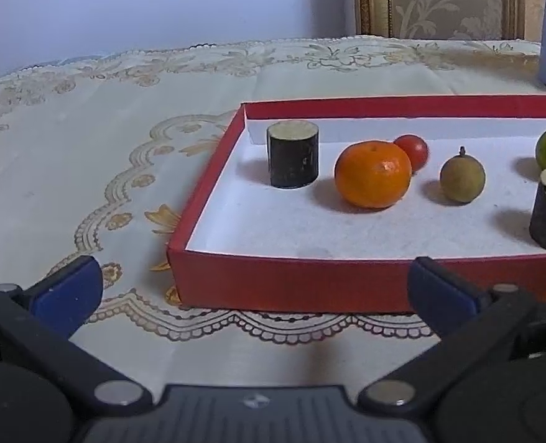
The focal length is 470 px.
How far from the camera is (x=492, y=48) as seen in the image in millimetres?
578

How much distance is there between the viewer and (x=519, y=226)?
0.24 m

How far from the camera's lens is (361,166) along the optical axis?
0.26 meters

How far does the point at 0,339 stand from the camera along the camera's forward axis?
7.9cm

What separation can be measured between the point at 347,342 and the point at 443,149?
0.19 m

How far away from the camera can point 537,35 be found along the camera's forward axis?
0.93 m

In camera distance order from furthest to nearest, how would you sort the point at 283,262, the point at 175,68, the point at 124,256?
the point at 175,68, the point at 124,256, the point at 283,262

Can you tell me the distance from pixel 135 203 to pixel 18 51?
857mm

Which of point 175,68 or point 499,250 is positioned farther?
point 175,68

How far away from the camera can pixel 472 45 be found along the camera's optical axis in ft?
1.97

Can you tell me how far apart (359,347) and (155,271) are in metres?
0.11

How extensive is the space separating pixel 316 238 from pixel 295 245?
0.01 metres

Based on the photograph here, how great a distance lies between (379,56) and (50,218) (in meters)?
0.45

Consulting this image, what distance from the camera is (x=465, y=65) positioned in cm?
51.0

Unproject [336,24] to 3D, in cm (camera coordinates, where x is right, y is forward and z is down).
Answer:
(14.3, 94.3, -42.7)

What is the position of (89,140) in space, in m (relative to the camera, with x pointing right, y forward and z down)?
(-0.168, 0.399, -0.071)

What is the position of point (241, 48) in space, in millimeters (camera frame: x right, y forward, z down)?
(-46, 652, -256)

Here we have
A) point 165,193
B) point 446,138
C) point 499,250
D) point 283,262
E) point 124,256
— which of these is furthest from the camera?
point 446,138

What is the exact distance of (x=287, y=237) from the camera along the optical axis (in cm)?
25.6

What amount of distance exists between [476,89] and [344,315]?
0.34 meters

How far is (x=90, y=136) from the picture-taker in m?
0.41

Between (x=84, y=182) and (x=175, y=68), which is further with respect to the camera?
(x=175, y=68)

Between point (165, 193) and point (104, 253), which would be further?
point (165, 193)
